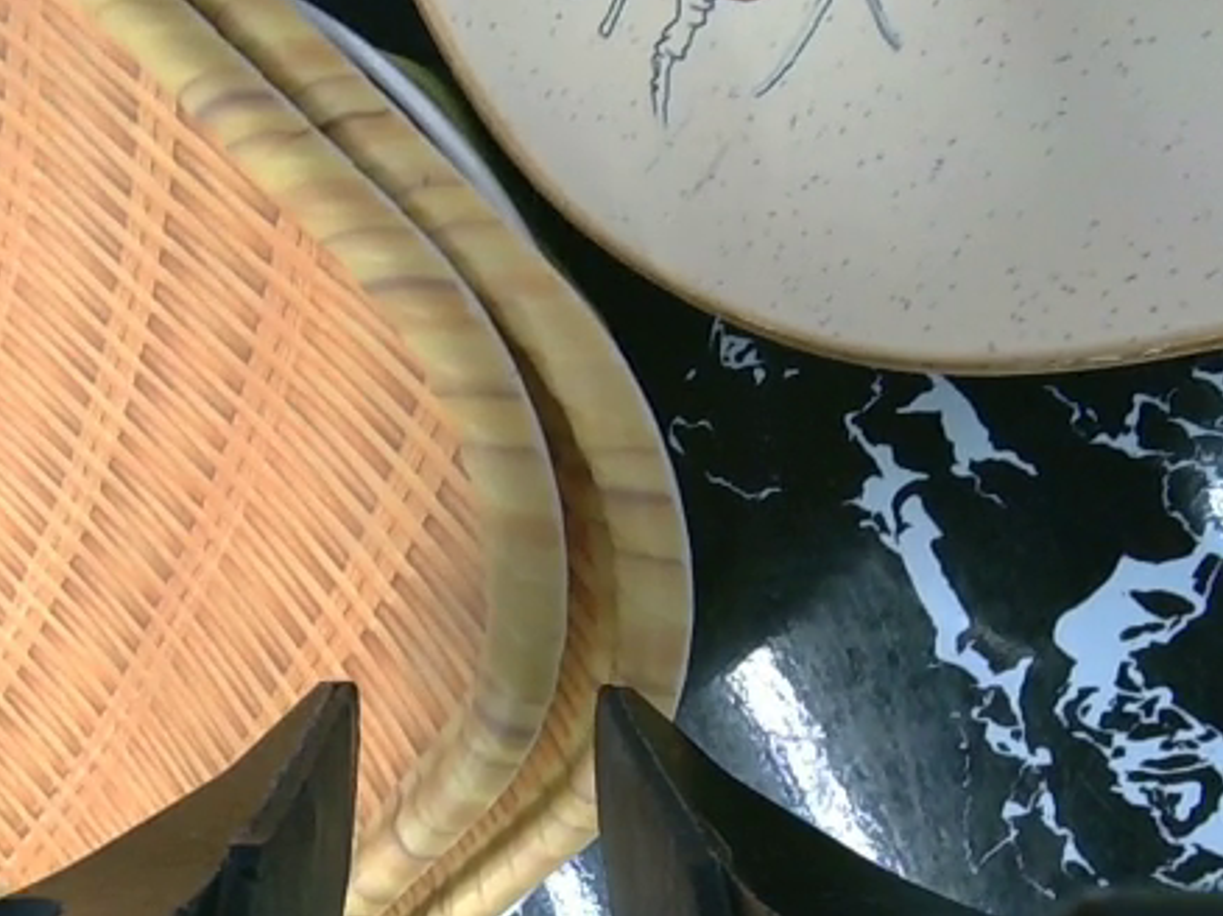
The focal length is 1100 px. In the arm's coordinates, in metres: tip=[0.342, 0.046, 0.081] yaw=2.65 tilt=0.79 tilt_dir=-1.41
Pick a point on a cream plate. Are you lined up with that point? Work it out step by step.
Cream plate: pixel (917, 127)
Going straight down, the gripper lands at: (491, 700)
Offset right in the picture ≈ 0.042 m
Offset up in the picture ≈ 0.076 m
Picture right, in the arm's axes = (cos(yaw), sin(yaw)) = (cos(2.65), sin(2.65)) = (-0.882, 0.472)
Picture up, in the arm's axes = (-sin(yaw), cos(yaw)) = (-0.472, -0.882)
Move = offset right × picture right + offset up × picture up = 0.042 × (-0.882, 0.472) + 0.076 × (-0.472, -0.882) = (-0.073, -0.047) m
Target = tip + move = (0.342, 0.046) + (-0.073, -0.047) = (0.269, -0.001) m
Distance to move = √((-0.073)² + (-0.047)²) = 0.087 m
Lined up (within 0.02 m)? 0.087 ≥ 0.02, so no
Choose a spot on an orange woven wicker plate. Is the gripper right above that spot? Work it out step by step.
Orange woven wicker plate: pixel (93, 425)
Going straight down, the gripper lands at: (491, 700)
Offset right in the picture ≈ -0.095 m
Offset up in the picture ≈ 0.031 m
Picture right, in the arm's axes = (cos(yaw), sin(yaw)) = (cos(2.65), sin(2.65)) = (-0.882, 0.472)
Picture up, in the arm's axes = (-sin(yaw), cos(yaw)) = (-0.472, -0.882)
Move = offset right × picture right + offset up × picture up = -0.095 × (-0.882, 0.472) + 0.031 × (-0.472, -0.882) = (0.069, -0.072) m
Target = tip + move = (0.342, 0.046) + (0.069, -0.072) = (0.411, -0.026) m
Distance to move = √(0.069² + (-0.072)²) = 0.100 m
Lined up (within 0.02 m)? 0.100 ≥ 0.02, so no
